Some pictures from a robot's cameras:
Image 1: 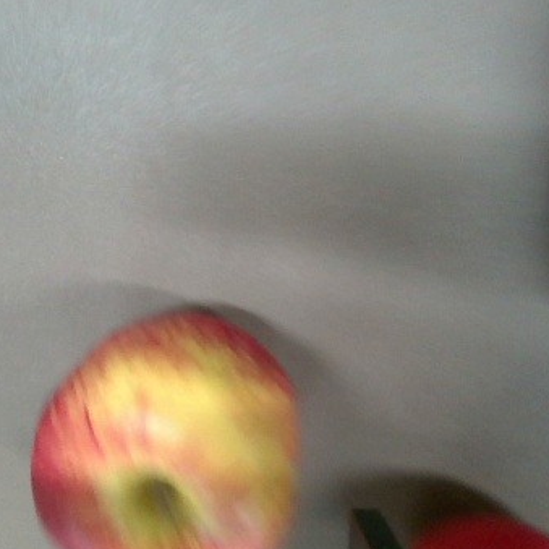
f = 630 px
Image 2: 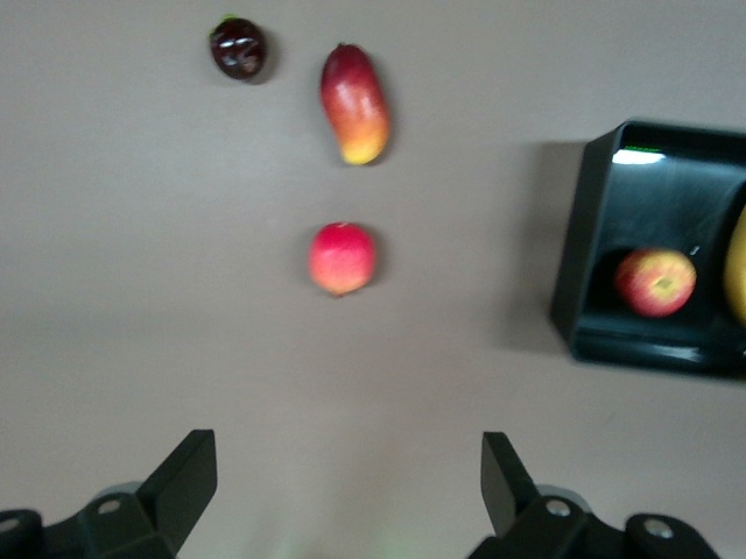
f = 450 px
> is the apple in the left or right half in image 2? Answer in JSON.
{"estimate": "right"}
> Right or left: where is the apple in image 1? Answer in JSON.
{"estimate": "left"}
